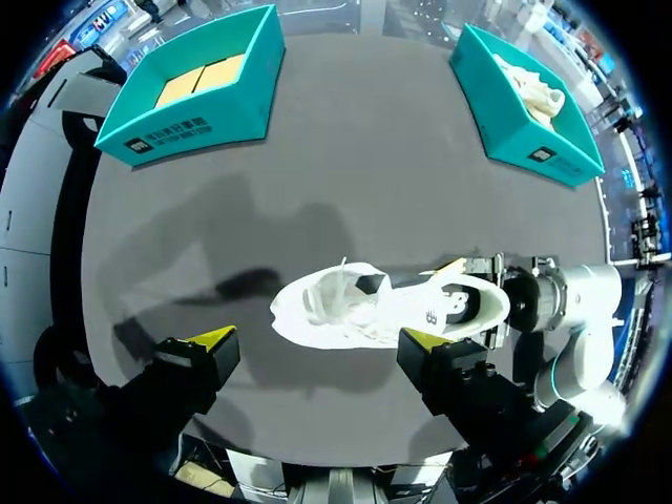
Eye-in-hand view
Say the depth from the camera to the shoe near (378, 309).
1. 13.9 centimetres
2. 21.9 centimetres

2

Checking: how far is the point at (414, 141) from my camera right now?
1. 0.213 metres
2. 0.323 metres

2

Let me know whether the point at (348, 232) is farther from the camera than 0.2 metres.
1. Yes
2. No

1

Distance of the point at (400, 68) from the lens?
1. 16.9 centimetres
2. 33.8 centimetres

2

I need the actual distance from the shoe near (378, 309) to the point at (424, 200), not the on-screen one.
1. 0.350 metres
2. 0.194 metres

2

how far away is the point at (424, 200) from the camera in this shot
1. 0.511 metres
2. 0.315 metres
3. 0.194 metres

2

